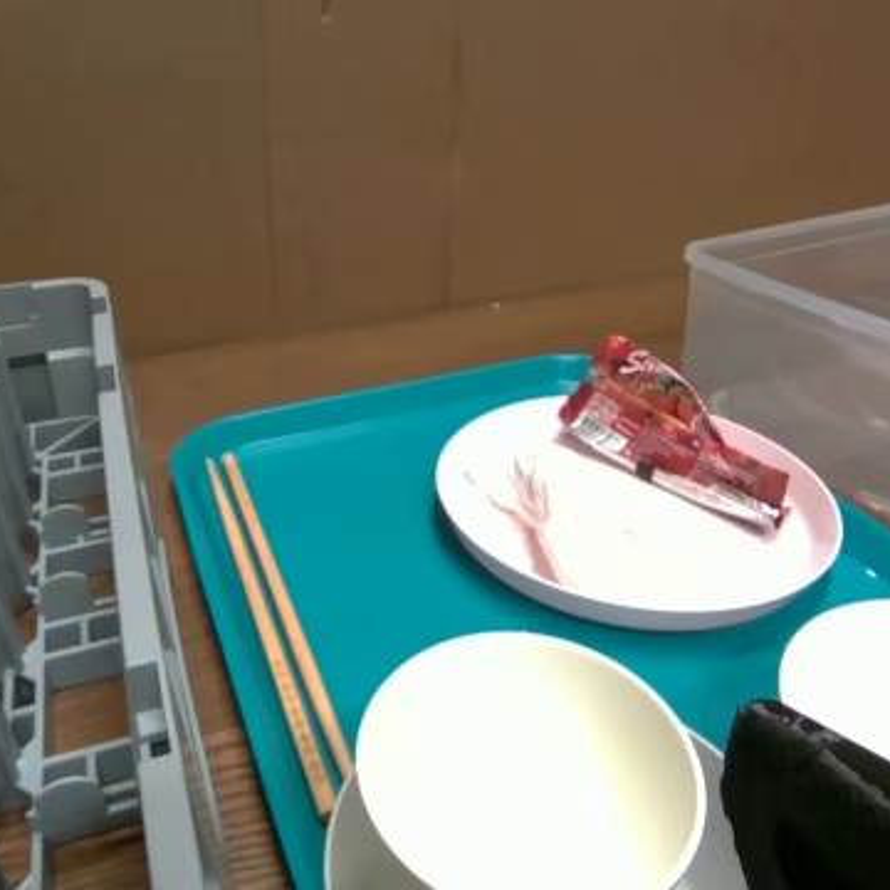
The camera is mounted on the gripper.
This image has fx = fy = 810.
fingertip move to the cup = 4 centimeters to the right, 7 centimeters down and 7 centimeters forward.
